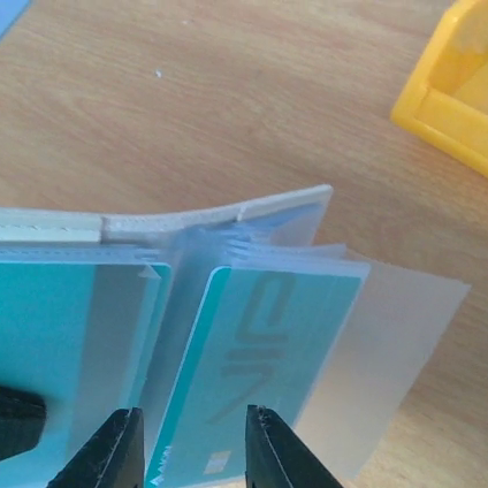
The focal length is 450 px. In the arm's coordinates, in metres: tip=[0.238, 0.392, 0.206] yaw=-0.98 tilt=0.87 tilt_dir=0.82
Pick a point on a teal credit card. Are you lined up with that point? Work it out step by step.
Teal credit card: pixel (267, 327)
Spot straight below the gripper: (240, 442)
Gap right in the image ~ 0.014 m
Gap up in the image ~ 0.030 m
Image right, in the arm's axes = (cos(yaw), sin(yaw)) = (cos(-0.98), sin(-0.98)) = (0.557, -0.830)
Image up, in the arm's axes = (-sin(yaw), cos(yaw)) = (0.830, 0.557)
Move = gap right * image right + gap up * image up = 0.014 * (0.557, -0.830) + 0.030 * (0.830, 0.557) = (0.033, 0.005) m
New position = tip + move = (0.238, 0.392) + (0.033, 0.005) = (0.271, 0.397) m
Length of the move = sqrt(0.033**2 + 0.005**2) = 0.033 m
Lined up (within 0.02 m)? 0.033 >= 0.02, so no
